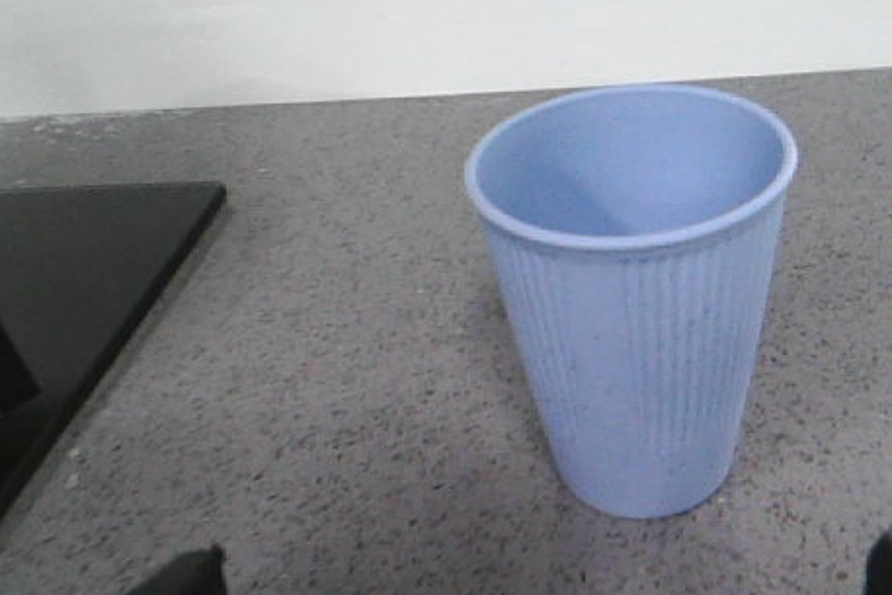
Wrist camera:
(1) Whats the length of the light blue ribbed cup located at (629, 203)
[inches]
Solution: Approximately 4.6 in.
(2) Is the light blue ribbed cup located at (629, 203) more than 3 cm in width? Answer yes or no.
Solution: yes
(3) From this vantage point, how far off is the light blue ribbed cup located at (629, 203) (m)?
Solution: It's 0.287 m away.
